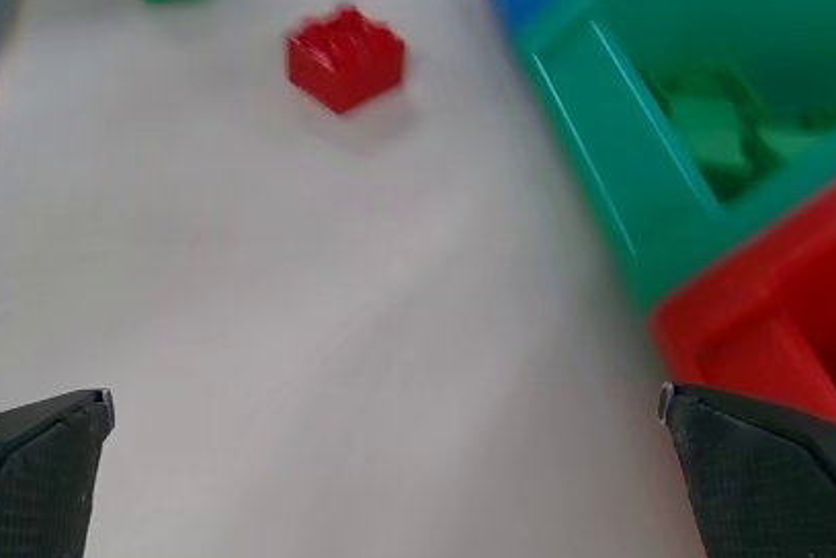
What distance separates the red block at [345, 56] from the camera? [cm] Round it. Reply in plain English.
The red block at [345, 56] sits 28 centimetres from the camera.
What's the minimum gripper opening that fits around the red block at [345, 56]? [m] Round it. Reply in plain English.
In reality, the red block at [345, 56] is 0.04 metres wide.
